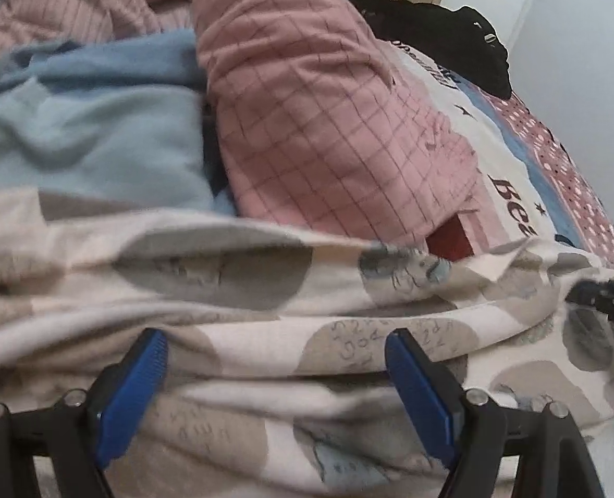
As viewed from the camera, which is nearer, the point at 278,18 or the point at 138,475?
the point at 138,475

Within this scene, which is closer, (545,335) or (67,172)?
(67,172)

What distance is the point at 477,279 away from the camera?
0.209 metres

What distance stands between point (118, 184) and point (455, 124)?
0.479 metres

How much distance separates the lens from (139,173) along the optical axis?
0.476 feet

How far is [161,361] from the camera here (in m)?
0.100

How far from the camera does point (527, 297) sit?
0.737 ft

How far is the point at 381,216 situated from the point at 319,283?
0.164 feet

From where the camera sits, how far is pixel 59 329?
0.102 meters

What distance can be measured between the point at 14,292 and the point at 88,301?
0.125 ft

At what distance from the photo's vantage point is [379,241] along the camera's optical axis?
17.9 centimetres

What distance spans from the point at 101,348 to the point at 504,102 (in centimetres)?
95.5

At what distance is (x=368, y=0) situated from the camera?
0.691 m

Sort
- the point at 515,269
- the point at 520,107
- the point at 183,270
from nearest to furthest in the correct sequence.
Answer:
the point at 183,270 < the point at 515,269 < the point at 520,107

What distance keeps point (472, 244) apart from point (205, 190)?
0.238m

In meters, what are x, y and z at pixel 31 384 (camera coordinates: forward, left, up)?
(0.091, 0.119, -0.061)

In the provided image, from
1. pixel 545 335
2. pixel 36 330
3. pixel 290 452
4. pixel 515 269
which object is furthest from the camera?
pixel 515 269

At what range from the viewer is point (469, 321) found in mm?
181

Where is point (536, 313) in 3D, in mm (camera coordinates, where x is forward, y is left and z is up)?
(213, -193, -53)

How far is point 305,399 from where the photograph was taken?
131mm

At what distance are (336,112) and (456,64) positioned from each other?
793 millimetres

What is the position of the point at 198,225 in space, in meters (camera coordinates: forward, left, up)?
(0.145, 0.051, 0.011)

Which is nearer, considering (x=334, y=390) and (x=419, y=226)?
(x=334, y=390)
